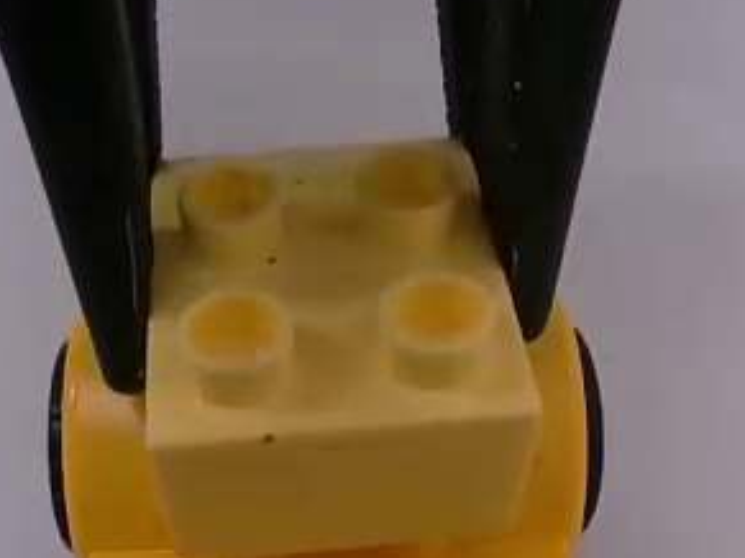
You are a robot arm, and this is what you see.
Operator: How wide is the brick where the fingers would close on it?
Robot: 32 mm
